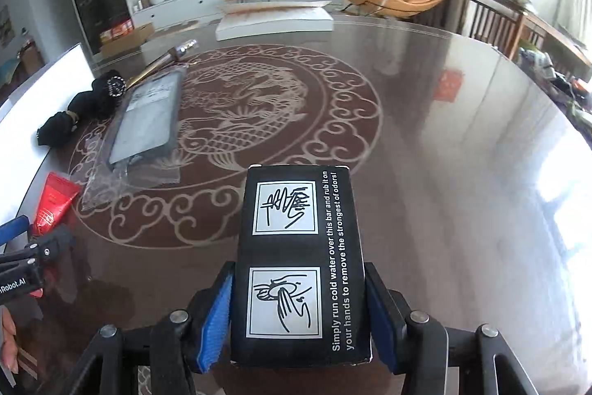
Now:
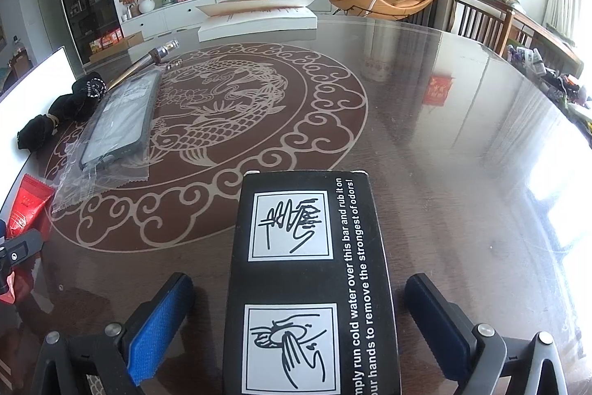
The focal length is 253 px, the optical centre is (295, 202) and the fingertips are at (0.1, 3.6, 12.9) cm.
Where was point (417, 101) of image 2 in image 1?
[428, 108]
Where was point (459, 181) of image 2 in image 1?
[467, 183]
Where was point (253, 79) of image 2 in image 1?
[274, 84]
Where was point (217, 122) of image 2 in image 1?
[242, 127]
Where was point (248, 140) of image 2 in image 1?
[272, 146]
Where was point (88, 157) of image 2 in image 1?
[116, 157]
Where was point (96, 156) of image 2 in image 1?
[124, 157]
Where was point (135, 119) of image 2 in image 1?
[161, 121]
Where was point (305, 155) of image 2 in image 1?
[325, 162]
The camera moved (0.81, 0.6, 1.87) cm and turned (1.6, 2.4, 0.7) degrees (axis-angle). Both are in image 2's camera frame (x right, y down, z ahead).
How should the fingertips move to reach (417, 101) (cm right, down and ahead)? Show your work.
Same point in image 1: (428, 108)
Lens distortion: large, but it has little effect on this depth
Corrected for the turn = (428, 108) rotated by (-1.6, -2.4, -0.7) degrees = (412, 116)
Shift in y = 116 − 101 = 15 px
Pixels from centre = 116 − 202 = -86 px
Depth = (focal length × move down − pixels from centre × move ahead) / shift = (253 × 0.6 − (-86) × 1.87) / 15 = (151.8 − (-160.82)) / 15 = 312.62 / 15 = 20.8 cm
Right of the camera ≈ 11.6 cm
Down from the camera ≈ -9.8 cm
Offset = (right, down, depth) − fingertips = (11.6, -9.8, 20.8) − (0.1, 3.6, 12.9) = (11.5, -13.4, 7.9) cm
Between the fingers? no
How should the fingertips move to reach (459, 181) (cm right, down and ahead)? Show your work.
Same point in image 1: (467, 183)
Lens distortion: too large to triangulate
Depth ≈ 15.4 cm
Right of the camera ≈ 11.7 cm
Down from the camera ≈ -1.6 cm
Offset = (right, down, depth) − fingertips = (11.7, -1.6, 15.4) − (0.1, 3.6, 12.9) = (11.6, -5.2, 2.5) cm
Between the fingers? no
